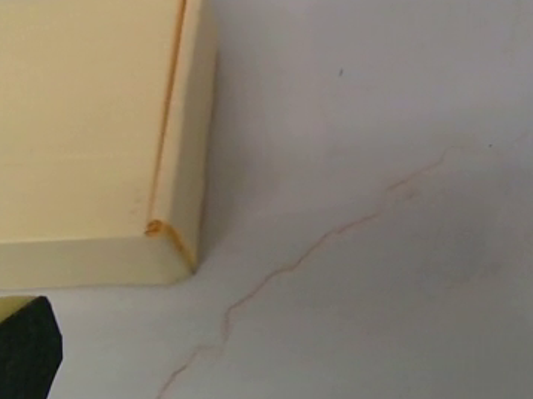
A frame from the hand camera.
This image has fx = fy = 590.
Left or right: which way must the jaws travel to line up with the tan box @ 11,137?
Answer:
Left
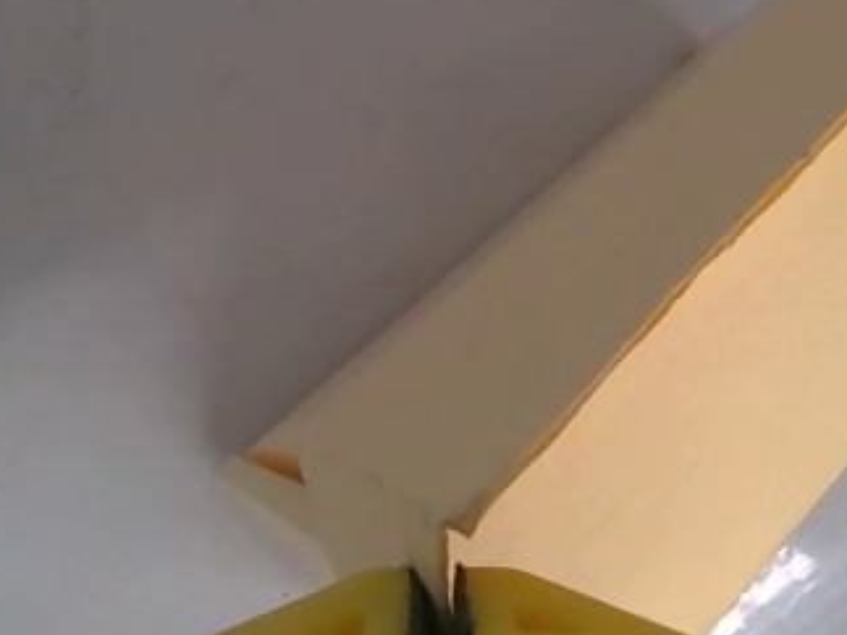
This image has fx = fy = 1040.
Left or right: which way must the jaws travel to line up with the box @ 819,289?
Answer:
Right
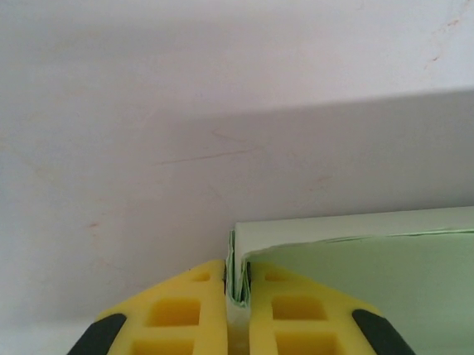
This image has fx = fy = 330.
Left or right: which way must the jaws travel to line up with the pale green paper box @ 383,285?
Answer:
Right
